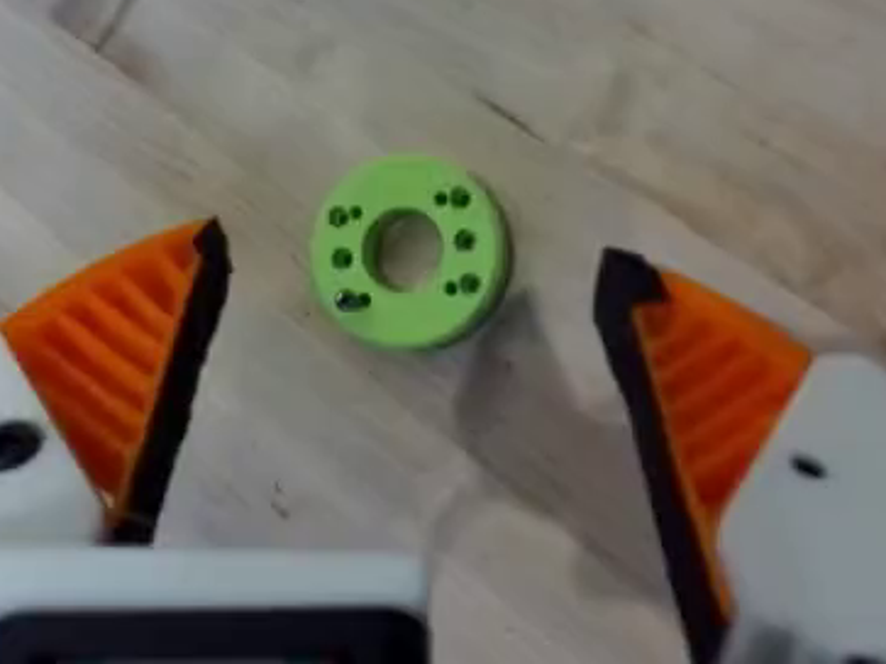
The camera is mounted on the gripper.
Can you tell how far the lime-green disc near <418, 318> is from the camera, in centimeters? ~38.8 cm
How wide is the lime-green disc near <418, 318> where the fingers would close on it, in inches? ~3.5 in
